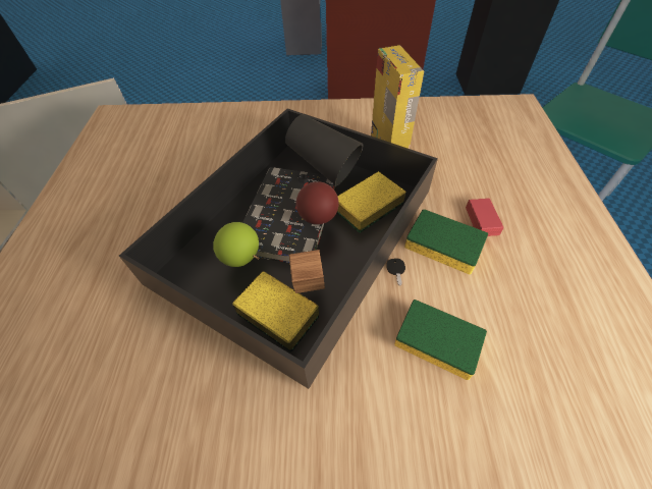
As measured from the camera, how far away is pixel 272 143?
692 millimetres

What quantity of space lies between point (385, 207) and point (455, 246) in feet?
0.416

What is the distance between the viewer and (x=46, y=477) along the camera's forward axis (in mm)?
405

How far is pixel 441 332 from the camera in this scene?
1.535 ft

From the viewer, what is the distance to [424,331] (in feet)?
1.539

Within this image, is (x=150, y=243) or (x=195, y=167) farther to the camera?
(x=195, y=167)

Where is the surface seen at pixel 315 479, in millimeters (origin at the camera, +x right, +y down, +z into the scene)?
(-12, 254, 397)

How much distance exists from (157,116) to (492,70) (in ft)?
7.563

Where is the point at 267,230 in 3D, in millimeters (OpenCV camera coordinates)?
(-94, -22, 585)

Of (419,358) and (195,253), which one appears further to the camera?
(195,253)

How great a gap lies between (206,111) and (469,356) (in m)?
0.734

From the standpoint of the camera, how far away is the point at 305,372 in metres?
0.404

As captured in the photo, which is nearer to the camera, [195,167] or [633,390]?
[633,390]

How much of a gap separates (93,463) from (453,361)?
0.431 m

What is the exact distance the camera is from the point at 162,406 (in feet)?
1.464

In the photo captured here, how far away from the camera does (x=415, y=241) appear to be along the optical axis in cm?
55.8

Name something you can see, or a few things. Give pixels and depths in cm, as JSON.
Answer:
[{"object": "ball", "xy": [317, 203], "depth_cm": 54.0}, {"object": "box", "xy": [395, 96], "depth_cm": 57.2}, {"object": "book", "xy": [282, 216], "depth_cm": 60.2}, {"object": "sponge", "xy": [441, 339], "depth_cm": 46.2}]

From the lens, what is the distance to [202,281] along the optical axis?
0.551 meters
